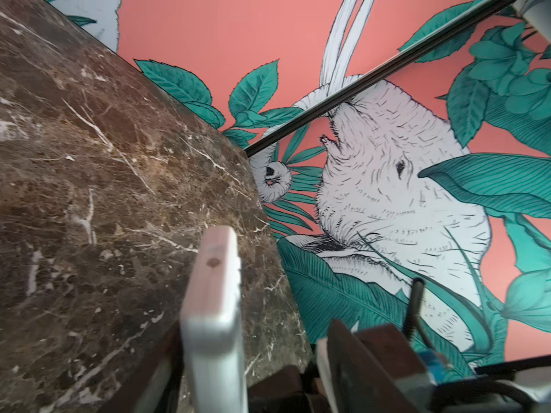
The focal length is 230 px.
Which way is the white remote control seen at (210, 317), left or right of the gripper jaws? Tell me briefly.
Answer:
To center on the white remote control seen at (210, 317), the arm must translate left.
